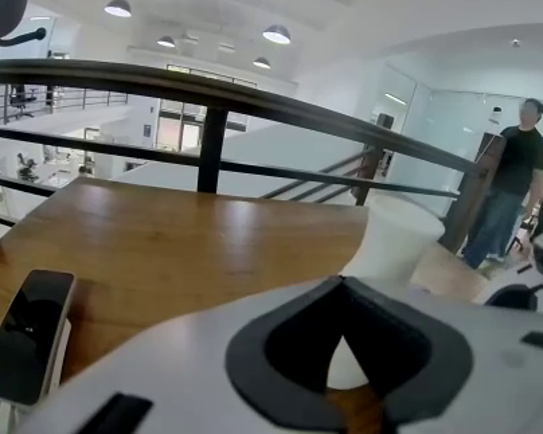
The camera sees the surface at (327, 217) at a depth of 0.55 m.
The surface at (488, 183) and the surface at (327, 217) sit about 1.39 m from each other.
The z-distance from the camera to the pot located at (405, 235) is 0.11 m.
